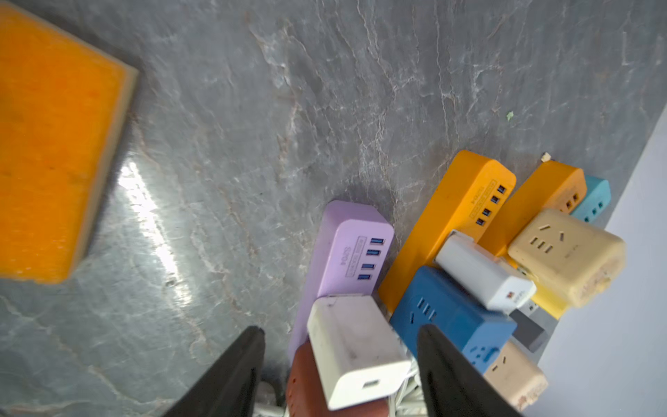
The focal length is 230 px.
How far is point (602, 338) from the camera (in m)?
0.428
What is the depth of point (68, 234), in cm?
12.0
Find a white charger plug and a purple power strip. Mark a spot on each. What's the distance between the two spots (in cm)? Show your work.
White charger plug: at (355, 352), depth: about 14.6 cm
Purple power strip: at (347, 253), depth: about 17.2 cm
Difference in the image plane: about 5.3 cm
Depth difference = 17.2 - 14.6 = 2.6 cm
Total distance = sqrt(difference in the image plane^2 + depth difference^2) = sqrt(5.3^2 + 2.6^2) = 5.9 cm
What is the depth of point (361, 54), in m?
0.152
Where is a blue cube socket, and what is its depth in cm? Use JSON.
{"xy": [444, 318], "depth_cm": 17.1}
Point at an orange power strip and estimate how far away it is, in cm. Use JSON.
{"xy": [451, 216], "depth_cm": 19.4}
